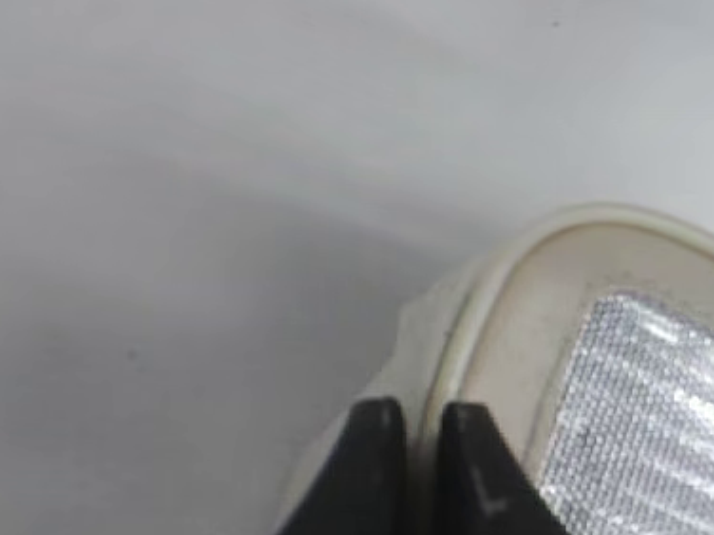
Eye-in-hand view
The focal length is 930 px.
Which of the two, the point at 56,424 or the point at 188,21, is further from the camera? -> the point at 188,21
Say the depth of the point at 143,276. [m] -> 0.254 meters
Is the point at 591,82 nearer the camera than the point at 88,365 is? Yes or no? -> no
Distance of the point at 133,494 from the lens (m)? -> 0.237 meters
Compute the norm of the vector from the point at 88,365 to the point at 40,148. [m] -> 0.062 meters
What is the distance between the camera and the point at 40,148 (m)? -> 0.260 meters
